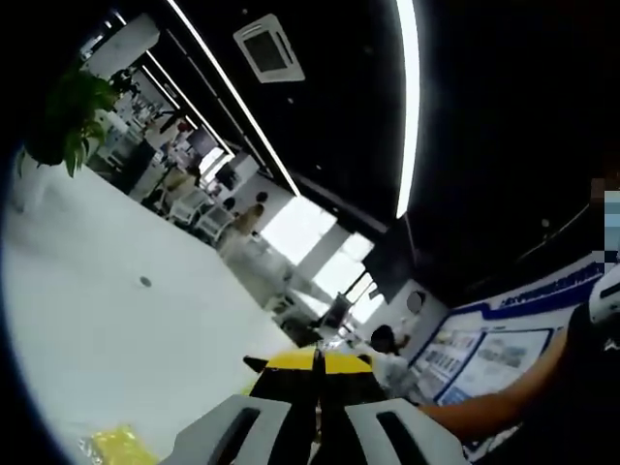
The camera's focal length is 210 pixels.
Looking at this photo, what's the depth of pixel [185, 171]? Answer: About 232.1cm.
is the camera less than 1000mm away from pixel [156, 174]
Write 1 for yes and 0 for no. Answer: 0
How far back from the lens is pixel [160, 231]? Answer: About 71.7cm.
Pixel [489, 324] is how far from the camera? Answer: About 195.4cm.
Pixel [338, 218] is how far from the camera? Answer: About 537.8cm.
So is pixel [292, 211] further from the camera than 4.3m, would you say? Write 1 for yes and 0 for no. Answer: 1
